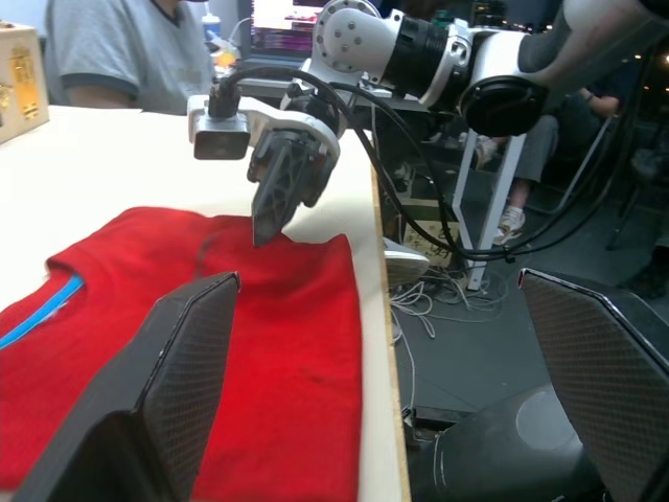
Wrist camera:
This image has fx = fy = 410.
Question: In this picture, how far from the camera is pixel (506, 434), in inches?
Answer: Maybe 13.1 in.

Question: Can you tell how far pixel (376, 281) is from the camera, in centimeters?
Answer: About 32.0 cm from the camera.

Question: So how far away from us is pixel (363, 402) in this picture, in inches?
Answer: Depth: 8.7 in.

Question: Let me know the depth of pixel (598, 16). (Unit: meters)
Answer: About 0.265 m.

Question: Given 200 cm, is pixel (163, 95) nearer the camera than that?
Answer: yes

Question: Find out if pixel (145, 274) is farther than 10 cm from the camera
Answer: yes

